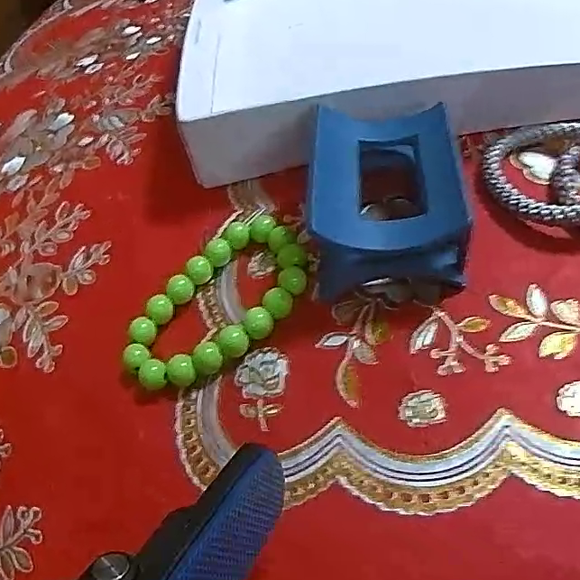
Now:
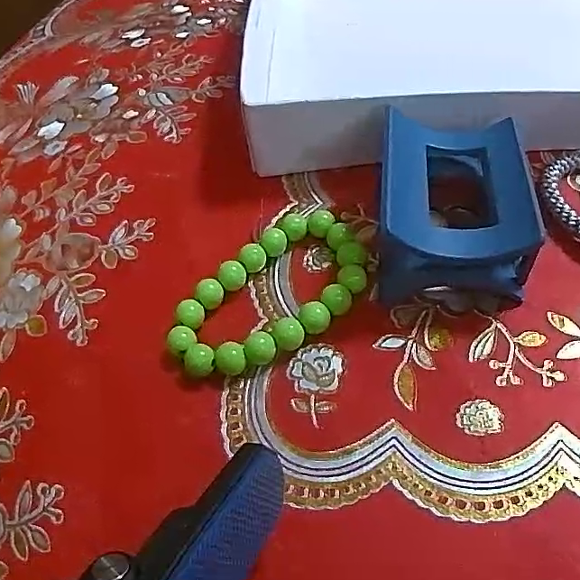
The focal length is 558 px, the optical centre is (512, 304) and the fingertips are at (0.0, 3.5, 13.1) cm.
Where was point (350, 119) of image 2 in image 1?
[287, 122]
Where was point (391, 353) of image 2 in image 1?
[334, 351]
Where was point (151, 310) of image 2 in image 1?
[110, 331]
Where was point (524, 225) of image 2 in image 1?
[453, 211]
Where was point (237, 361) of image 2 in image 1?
[187, 372]
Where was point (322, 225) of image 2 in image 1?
[263, 231]
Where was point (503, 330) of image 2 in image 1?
[445, 318]
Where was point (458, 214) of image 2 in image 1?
[397, 204]
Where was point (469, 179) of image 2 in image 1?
[405, 169]
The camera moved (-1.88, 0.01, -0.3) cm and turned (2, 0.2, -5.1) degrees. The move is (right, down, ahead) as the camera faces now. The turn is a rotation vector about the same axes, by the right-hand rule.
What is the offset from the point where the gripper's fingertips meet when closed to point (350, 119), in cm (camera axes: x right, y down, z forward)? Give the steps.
In image 1: (287, 122)
Lens distortion: too large to triangulate
Depth by eye ≈ 18.6 cm
Right of the camera ≈ -5.8 cm
Down from the camera ≈ -6.6 cm
Offset = (right, down, depth) − fingertips = (-5.8, -6.6, 18.6) − (0.0, 3.5, 13.1) = (-5.8, -10.1, 5.5) cm
Between the fingers? no
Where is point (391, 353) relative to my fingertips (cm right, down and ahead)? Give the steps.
In image 1: (334, 351)
Lens distortion: too large to triangulate
Depth by eye ≈ 16.0 cm
Right of the camera = (x − centre x) × depth ÷ focal length = (391 − 512) × 16.0 ÷ 558 = -3.5 cm
Down from the camera = (y − centre y) × depth ÷ focal length = (353 − 304) × 16.0 ÷ 558 = 1.4 cm
Offset = (right, down, depth) − fingertips = (-3.5, 1.4, 16.0) − (0.0, 3.5, 13.1) = (-3.5, -2.1, 2.9) cm
Between the fingers? no
